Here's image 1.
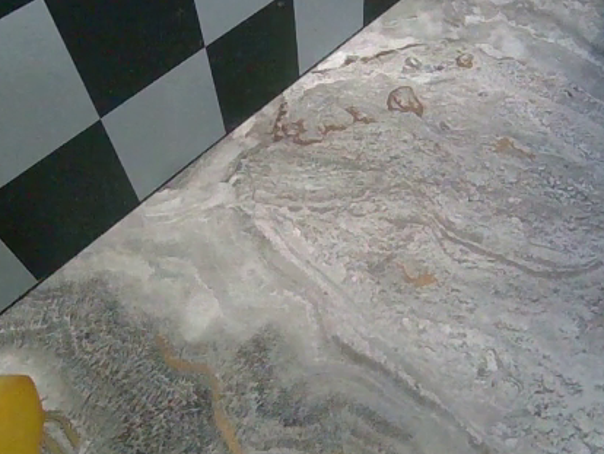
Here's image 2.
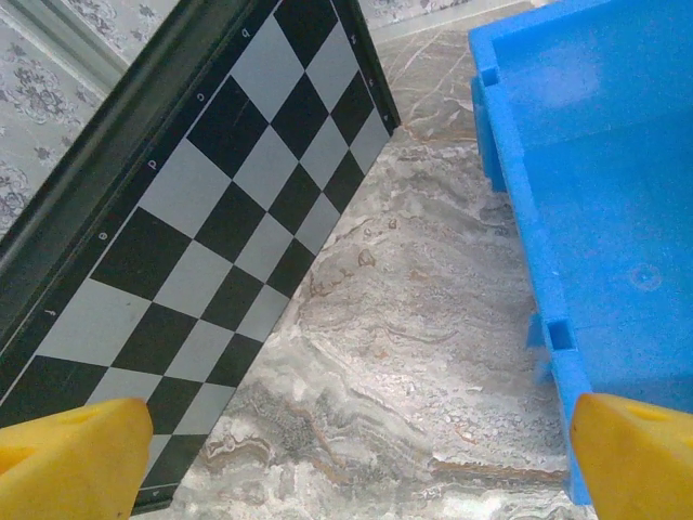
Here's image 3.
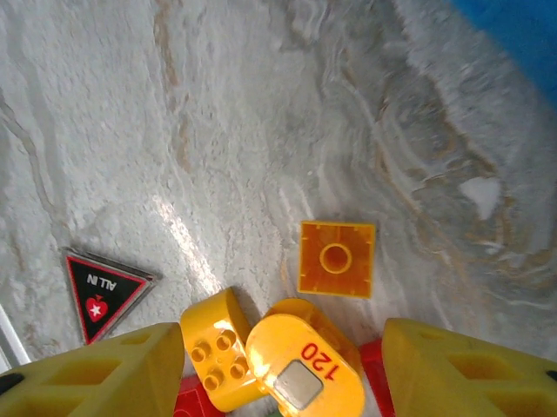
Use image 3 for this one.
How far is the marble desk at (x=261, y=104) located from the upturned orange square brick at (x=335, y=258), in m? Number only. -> 0.100
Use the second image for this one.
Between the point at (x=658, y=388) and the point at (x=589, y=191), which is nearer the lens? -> point at (x=658, y=388)
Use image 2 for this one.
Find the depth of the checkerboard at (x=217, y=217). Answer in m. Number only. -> 0.242
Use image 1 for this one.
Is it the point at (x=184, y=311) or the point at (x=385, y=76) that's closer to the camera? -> point at (x=184, y=311)
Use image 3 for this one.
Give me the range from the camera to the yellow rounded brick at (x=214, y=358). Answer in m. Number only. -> 0.181
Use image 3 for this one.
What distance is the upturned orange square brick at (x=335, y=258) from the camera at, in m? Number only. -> 0.154
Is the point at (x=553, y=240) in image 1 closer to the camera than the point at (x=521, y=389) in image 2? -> Yep
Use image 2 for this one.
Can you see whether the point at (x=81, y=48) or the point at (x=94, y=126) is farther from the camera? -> point at (x=81, y=48)
